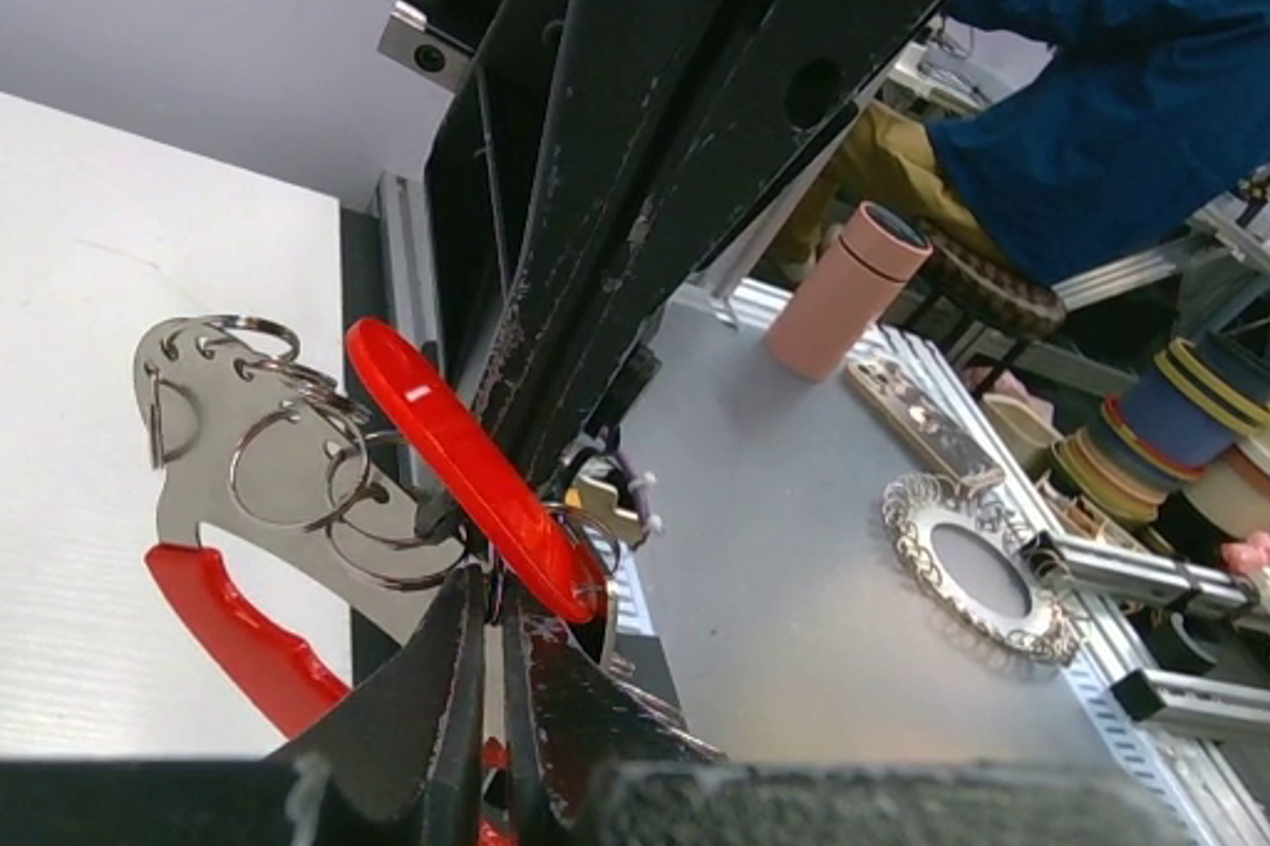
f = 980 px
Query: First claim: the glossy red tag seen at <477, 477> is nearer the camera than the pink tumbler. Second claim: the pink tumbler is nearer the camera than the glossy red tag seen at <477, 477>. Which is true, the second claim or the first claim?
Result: the first claim
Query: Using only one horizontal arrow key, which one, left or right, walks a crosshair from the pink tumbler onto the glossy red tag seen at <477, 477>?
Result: left
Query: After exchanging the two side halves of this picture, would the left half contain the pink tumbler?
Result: yes
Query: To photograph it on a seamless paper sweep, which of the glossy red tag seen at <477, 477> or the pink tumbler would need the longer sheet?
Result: the pink tumbler
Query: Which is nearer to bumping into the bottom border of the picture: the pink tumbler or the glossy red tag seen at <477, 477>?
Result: the glossy red tag
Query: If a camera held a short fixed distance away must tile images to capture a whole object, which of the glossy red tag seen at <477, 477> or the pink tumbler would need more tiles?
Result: the pink tumbler
